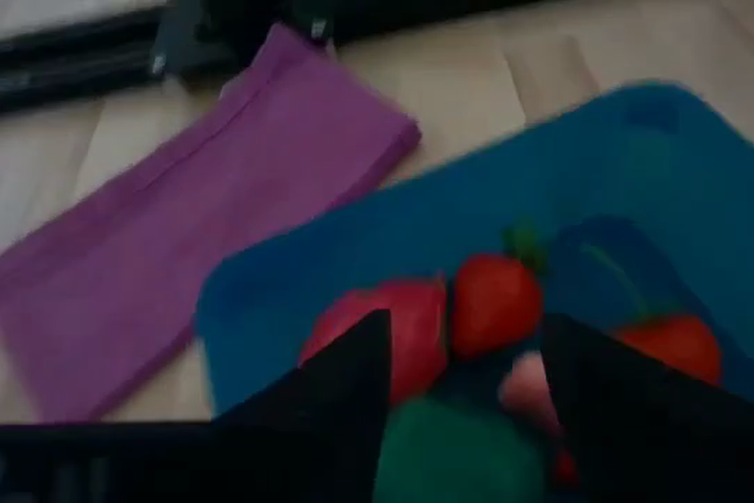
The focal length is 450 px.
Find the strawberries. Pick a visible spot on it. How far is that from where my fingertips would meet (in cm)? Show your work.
Where the fingertips would meet: pixel (468, 335), depth: about 11.0 cm
Strawberries: pixel (496, 301), depth: about 15.9 cm
Ahead = object depth - fingertip depth = 15.9 - 11.0 = 4.9 cm
Right of the fingertips: about 1.5 cm
Down from the fingertips: about -0.3 cm
Straight-line distance = sqrt(ahead^2 + right^2 + down^2) = sqrt(4.9^2 + 1.5^2 + (-0.3)^2) = 5.1 cm
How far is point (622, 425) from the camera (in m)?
0.07
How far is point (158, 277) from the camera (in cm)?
22.6
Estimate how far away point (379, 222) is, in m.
0.16
